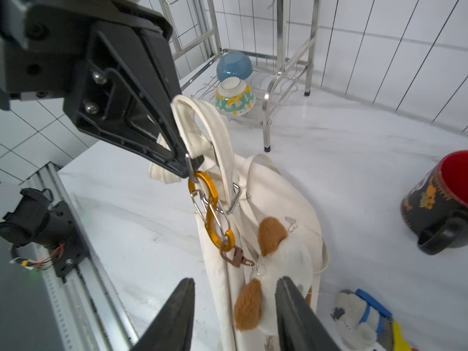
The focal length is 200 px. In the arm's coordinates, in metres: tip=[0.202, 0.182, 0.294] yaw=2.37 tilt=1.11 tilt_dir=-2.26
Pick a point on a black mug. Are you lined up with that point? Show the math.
Black mug: at (466, 178)
Where the gripper would land if it went straight down: (264, 320)
Gap right in the picture: about 0.325 m
Gap up in the picture: about 0.162 m
Picture right, in the arm's axes = (cos(yaw), sin(yaw)) = (cos(2.37), sin(2.37)) = (-0.717, 0.697)
Picture up, in the arm's axes = (-sin(yaw), cos(yaw)) = (-0.697, -0.717)
Move = gap right * picture right + gap up * picture up = 0.325 * (-0.717, 0.697) + 0.162 * (-0.697, -0.717) = (-0.346, 0.110) m
Goal = tip + move = (0.202, 0.182) + (-0.346, 0.110) = (-0.144, 0.292) m
Length of the move = sqrt((-0.346)^2 + 0.110^2) = 0.363 m
Lined up (within 0.02 m)? 0.363 >= 0.02, so no
